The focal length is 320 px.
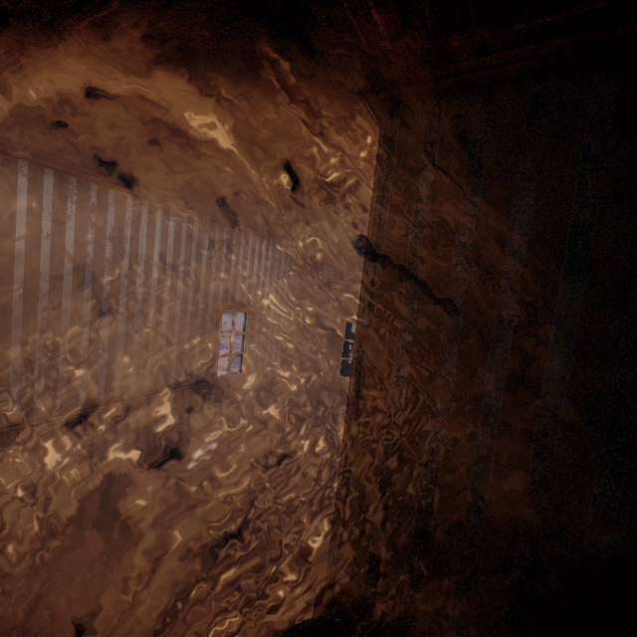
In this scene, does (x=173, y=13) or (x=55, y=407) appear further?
(x=55, y=407)

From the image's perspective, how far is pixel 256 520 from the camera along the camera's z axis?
3.71 meters

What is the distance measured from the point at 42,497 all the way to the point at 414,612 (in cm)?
426

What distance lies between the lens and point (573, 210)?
134 centimetres

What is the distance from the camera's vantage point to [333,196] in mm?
4070

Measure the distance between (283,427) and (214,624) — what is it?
379 centimetres

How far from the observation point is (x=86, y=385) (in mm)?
4184

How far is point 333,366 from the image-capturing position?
290 inches

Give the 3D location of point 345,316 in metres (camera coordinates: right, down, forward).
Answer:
(0.62, -0.06, 7.21)

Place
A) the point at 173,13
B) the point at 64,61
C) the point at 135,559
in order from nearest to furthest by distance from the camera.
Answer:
the point at 173,13 → the point at 64,61 → the point at 135,559

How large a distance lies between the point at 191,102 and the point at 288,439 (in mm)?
5181

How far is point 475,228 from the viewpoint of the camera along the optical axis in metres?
1.52

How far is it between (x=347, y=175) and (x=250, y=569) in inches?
159

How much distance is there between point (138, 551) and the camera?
312cm

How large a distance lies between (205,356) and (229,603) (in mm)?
3825

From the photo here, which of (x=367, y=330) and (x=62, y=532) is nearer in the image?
(x=367, y=330)

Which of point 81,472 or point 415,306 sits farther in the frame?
point 81,472

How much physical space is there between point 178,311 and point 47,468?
2580mm

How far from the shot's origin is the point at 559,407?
137cm

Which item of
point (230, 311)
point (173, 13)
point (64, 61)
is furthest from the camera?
point (230, 311)

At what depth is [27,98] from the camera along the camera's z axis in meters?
2.47

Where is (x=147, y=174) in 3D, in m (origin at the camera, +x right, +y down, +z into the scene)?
(-2.16, -1.82, 4.02)

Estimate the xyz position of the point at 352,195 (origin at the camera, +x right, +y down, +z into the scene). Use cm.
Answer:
(43, -152, 395)
